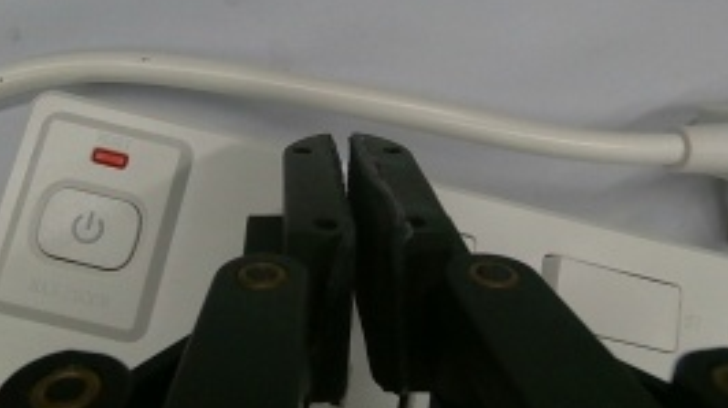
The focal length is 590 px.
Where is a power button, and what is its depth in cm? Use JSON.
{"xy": [88, 223], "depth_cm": 11.0}
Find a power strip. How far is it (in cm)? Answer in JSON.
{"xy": [132, 193], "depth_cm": 11.2}
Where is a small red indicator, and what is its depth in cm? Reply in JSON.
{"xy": [105, 157], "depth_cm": 11.2}
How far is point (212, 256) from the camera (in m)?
0.11
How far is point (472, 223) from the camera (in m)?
0.12
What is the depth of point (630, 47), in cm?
15.2
